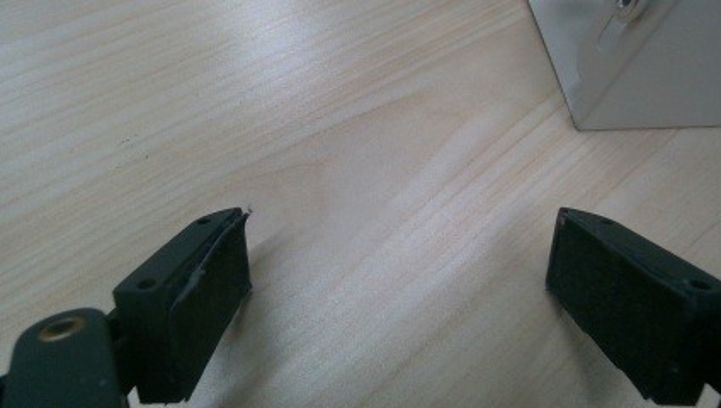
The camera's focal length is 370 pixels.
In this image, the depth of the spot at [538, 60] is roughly 15.9 centimetres.
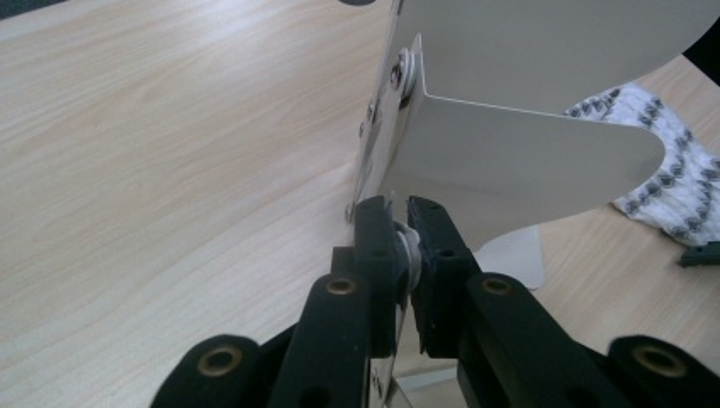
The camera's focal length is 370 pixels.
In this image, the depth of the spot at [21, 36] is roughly 26.7 centimetres.
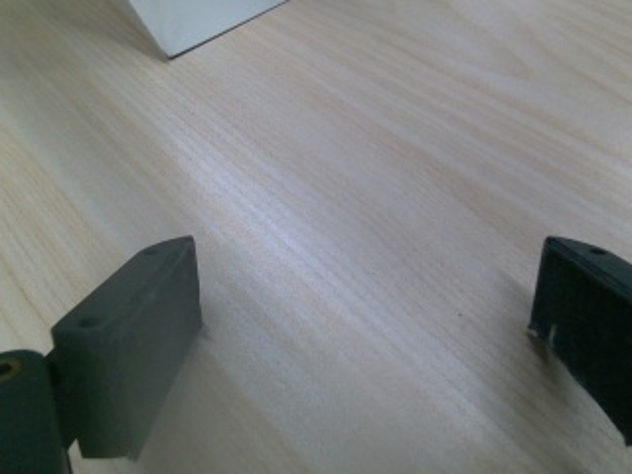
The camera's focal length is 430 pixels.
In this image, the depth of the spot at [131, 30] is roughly 15.8 centimetres.
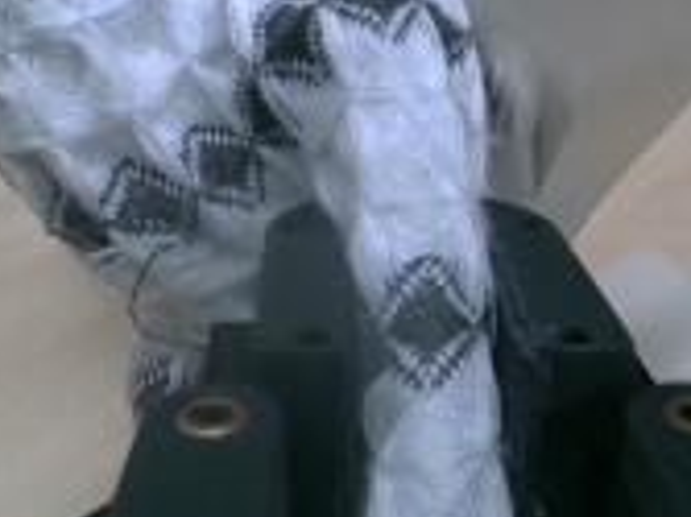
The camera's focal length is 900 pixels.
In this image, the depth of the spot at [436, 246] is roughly 8.6 centimetres.
